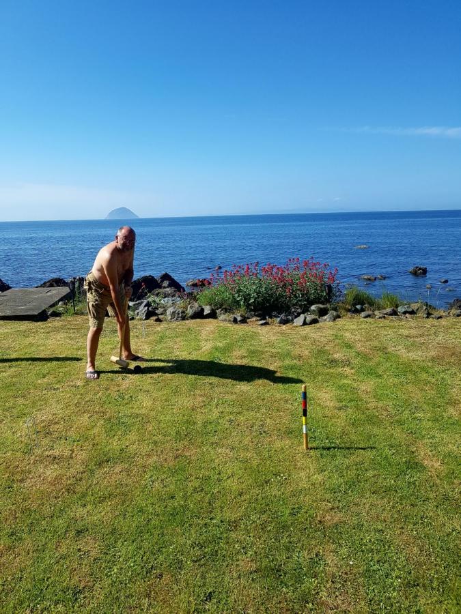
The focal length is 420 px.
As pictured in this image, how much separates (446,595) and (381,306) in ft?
35.4

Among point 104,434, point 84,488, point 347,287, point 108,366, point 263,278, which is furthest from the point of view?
point 347,287

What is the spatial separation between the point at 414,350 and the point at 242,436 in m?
4.58

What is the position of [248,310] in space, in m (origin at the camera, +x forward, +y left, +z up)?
(12.24, -0.52, -0.11)

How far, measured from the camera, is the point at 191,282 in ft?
96.5

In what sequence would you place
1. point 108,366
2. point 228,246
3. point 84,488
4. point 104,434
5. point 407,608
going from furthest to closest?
point 228,246 → point 108,366 → point 104,434 → point 84,488 → point 407,608

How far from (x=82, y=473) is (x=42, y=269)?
39654 millimetres

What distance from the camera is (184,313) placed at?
11.6 meters

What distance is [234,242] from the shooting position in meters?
76.3

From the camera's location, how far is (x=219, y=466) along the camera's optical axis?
14.7ft

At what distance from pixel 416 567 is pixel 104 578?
2436 mm

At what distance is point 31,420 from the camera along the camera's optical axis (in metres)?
5.46

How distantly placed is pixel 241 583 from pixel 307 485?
1285mm

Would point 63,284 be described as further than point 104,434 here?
Yes

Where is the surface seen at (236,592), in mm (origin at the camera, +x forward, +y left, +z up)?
(3088, -46, -2124)

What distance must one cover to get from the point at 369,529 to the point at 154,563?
6.10ft

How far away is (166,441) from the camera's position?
498 centimetres

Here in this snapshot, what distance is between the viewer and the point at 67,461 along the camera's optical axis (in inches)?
183

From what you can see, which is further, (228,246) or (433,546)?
(228,246)

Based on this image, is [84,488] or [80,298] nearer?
[84,488]

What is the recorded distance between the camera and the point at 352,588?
3.11 m

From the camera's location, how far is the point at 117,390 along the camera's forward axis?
6.42 metres

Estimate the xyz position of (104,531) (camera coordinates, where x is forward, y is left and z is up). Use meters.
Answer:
(3.63, 1.10, -1.97)
